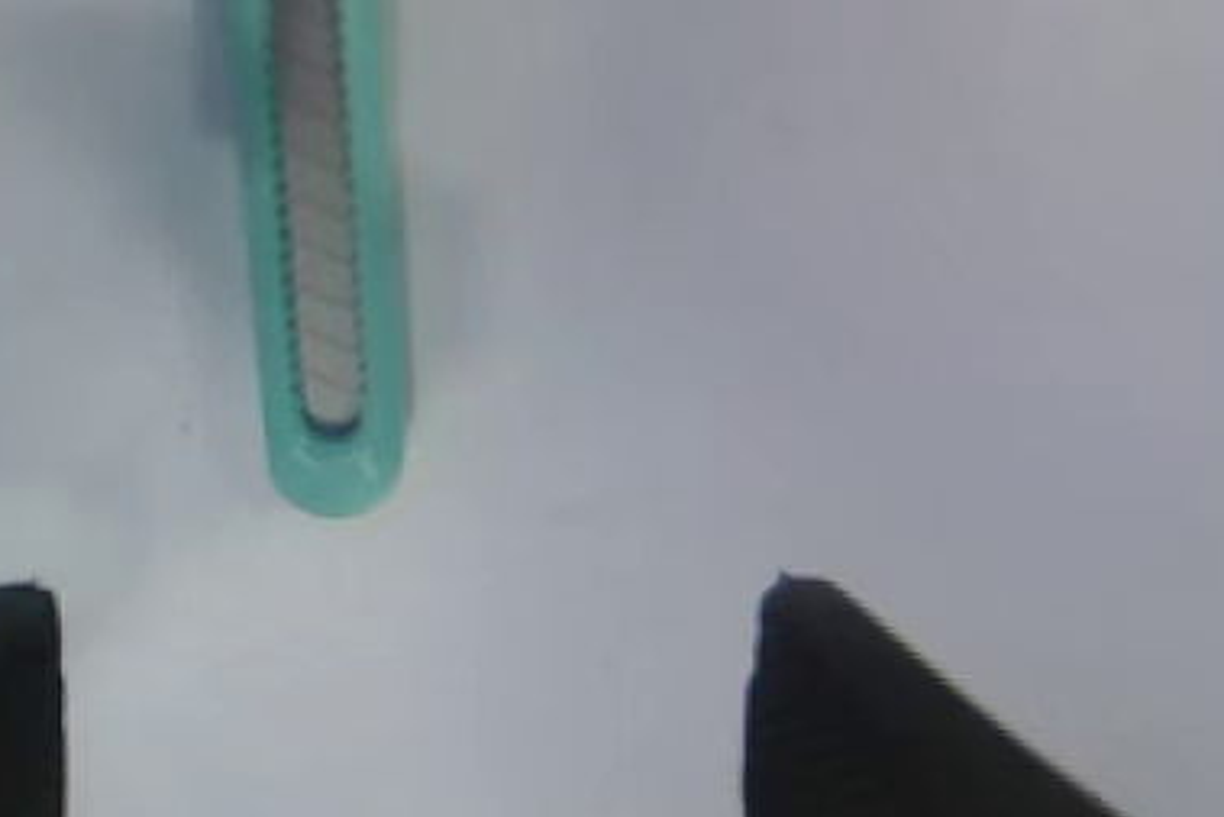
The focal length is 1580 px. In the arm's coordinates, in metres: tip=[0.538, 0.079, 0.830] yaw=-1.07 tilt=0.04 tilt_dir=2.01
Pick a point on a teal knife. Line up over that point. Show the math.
Teal knife: at (318, 43)
Where the gripper would land: (422, 406)
Error right in the image ≈ -0.011 m
Error up in the image ≈ 0.039 m
Image right, in the arm's axes = (cos(yaw), sin(yaw)) = (cos(-1.07), sin(-1.07)) = (0.480, -0.877)
Image up, in the arm's axes = (-sin(yaw), cos(yaw)) = (0.877, 0.480)
Move = error right · image right + error up · image up = -0.011 · (0.480, -0.877) + 0.039 · (0.877, 0.480) = (0.029, 0.028) m
Goal = tip + move = (0.538, 0.079) + (0.029, 0.028) = (0.567, 0.107) m
Length of the move = √(0.029² + 0.028²) = 0.040 m
Already lined up (within 0.02 m)? 0.040 ≥ 0.02, so no
